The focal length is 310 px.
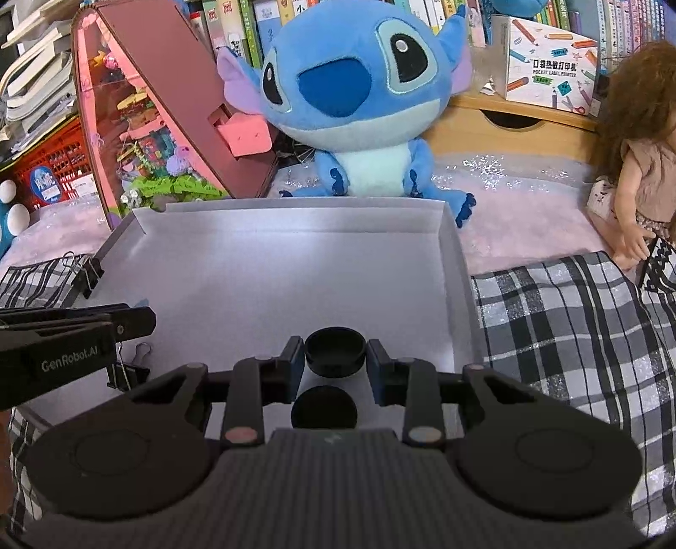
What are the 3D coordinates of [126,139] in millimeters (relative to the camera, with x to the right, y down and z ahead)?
(-195, -122, 231)

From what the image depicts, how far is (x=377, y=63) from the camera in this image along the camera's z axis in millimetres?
155

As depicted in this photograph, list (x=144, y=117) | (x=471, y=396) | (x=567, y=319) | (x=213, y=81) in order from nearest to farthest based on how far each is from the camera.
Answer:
(x=471, y=396)
(x=567, y=319)
(x=144, y=117)
(x=213, y=81)

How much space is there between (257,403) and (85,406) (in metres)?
0.192

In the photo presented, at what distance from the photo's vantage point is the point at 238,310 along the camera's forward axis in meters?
0.205

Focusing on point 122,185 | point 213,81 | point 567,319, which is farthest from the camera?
point 122,185

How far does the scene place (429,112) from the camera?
0.621 ft

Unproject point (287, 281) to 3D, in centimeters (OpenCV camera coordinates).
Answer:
(-3.2, 0.9, 21.8)

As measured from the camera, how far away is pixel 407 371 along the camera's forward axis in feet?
0.303

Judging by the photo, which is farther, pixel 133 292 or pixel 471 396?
pixel 133 292

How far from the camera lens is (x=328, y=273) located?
0.719 feet

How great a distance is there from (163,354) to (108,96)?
222 mm

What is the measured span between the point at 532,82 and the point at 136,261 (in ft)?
1.400

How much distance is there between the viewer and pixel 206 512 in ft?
0.112

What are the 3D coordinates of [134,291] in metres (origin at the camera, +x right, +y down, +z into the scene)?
(-0.166, 0.019, 0.224)

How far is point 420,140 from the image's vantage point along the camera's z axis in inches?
8.99

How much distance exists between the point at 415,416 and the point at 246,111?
25.9 cm

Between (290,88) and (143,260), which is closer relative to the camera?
(290,88)

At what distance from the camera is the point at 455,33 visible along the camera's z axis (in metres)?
0.187

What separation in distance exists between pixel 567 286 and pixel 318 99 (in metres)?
0.212

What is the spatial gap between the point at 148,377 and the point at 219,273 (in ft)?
0.311

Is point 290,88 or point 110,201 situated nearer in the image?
point 290,88

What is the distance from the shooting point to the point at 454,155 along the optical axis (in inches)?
11.56
